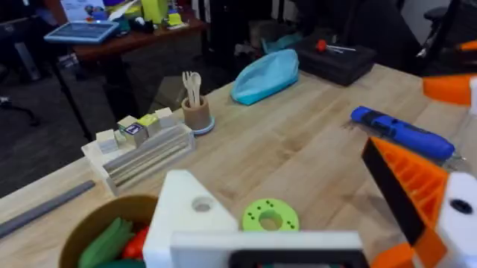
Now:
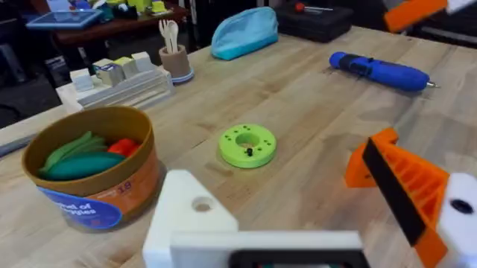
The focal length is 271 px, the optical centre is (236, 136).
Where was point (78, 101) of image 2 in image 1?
[104, 166]
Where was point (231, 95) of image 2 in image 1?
[252, 153]
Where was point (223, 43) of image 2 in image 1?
[244, 88]
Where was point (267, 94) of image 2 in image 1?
[289, 154]
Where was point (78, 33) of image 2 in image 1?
[96, 49]
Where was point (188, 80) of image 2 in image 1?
[209, 131]
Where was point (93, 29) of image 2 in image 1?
[110, 44]
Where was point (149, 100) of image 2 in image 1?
[171, 157]
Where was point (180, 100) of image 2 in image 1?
[202, 157]
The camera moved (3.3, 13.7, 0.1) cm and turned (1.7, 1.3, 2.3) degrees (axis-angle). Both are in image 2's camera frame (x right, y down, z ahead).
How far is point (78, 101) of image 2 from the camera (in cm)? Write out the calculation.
Match in image 1: (104, 166)
Lens distortion: small
Without the rotation = (104, 166) rotated by (-1.7, -1.3, -2.3) degrees = (97, 180)
Disparity in y = 180 − 101 = 79 px
Pixels from centre = 180 − 136 = 44 px
Depth = (focal length × move down − pixels from centre × move ahead) / disparity = (271 × 13.7 − 44 × 0.1) / 79 = (3712.7 − 4.4) / 79 = 3708.3 / 79 = 46.9 cm
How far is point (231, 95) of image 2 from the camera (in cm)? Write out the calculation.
Match in image 1: (252, 153)
Lens distortion: small
Without the rotation = (252, 153) rotated by (-1.7, -1.3, -2.3) degrees = (247, 161)
Disparity in y = 161 − 95 = 66 px
Pixels from centre = 161 − 136 = 25 px
Depth = (focal length × move down − pixels from centre × move ahead) / disparity = (271 × 13.7 − 25 × 0.1) / 66 = (3712.7 − 2.5) / 66 = 3710.2 / 66 = 56.2 cm
